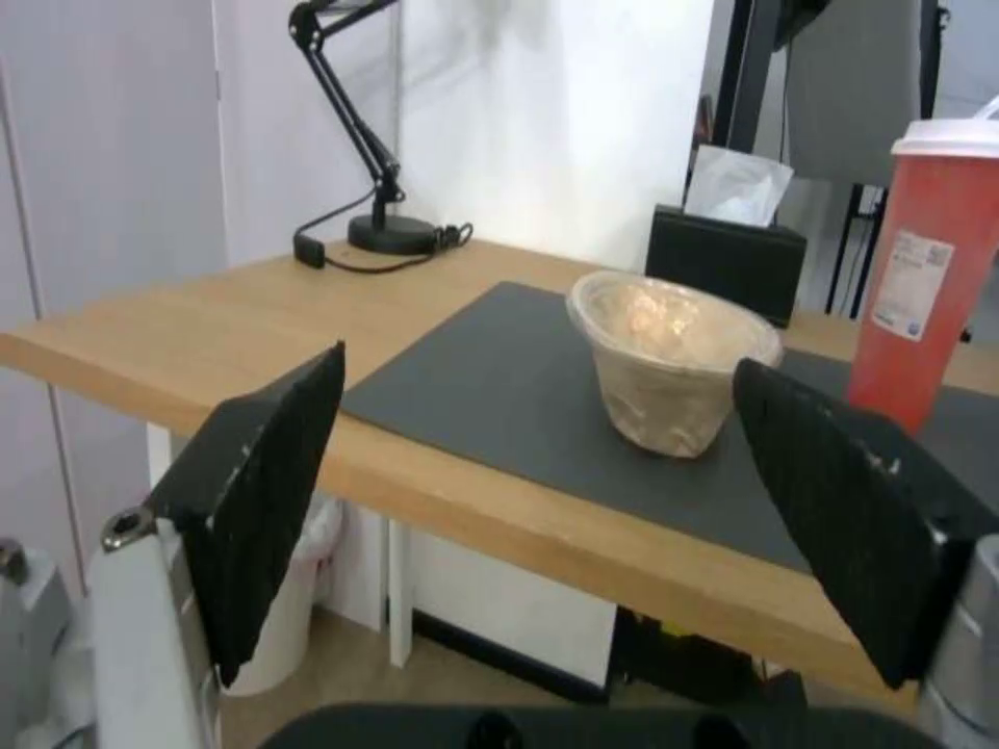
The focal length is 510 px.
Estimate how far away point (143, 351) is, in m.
0.417
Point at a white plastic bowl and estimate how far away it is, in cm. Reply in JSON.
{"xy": [671, 341], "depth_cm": 43.7}
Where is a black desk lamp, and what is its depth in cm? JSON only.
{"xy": [393, 235], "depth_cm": 76.6}
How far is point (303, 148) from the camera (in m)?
1.002
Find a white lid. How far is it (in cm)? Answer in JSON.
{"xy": [973, 136], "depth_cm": 35.1}
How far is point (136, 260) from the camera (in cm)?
89.3
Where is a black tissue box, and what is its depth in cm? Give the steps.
Pixel: (740, 263)
Edges: (648, 250), (798, 281)
Span in pixels = sqrt((798 - 648)^2 + (281 - 250)^2) = 153 px
Physical span ≈ 19.6 cm
Distance from the camera = focal length * physical span / span in pixels = 510 * 19.6 / 153 = 65.3 cm
